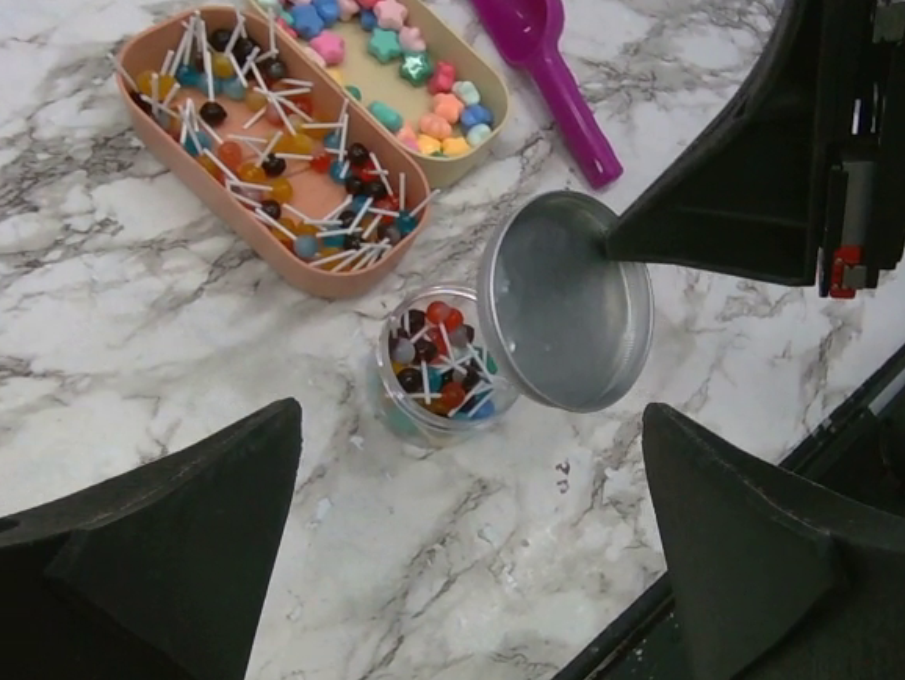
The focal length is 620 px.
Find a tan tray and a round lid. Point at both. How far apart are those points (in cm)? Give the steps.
Tan tray: pixel (379, 82), depth: about 43.6 cm
Round lid: pixel (564, 309), depth: about 24.3 cm
Offset across the image: about 20.4 cm
Depth offset = 43.6 - 24.3 = 19.3 cm
Distance = sqrt(offset across the image^2 + depth offset^2) = sqrt(20.4^2 + 19.3^2) = 28.1 cm
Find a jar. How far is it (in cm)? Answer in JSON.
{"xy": [421, 430], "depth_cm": 34.1}
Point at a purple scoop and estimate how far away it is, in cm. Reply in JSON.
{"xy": [519, 7], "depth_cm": 47.2}
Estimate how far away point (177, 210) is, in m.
0.363
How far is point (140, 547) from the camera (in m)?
0.082
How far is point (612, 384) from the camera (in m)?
0.246
